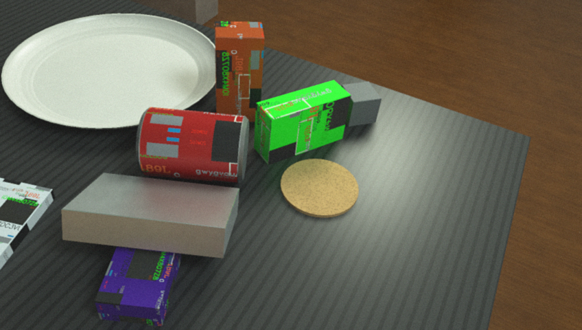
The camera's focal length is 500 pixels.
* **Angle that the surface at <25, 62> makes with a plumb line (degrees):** 62 deg
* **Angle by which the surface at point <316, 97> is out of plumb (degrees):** 90 deg
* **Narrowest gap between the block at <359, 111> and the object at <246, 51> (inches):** 4.2 in
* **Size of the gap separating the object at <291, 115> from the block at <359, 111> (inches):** 0.9 in
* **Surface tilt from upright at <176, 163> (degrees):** 7 deg
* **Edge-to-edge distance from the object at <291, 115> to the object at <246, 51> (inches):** 1.6 in
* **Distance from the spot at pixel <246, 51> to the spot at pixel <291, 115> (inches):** 3.6 in
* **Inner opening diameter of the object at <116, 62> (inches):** 10.8 in
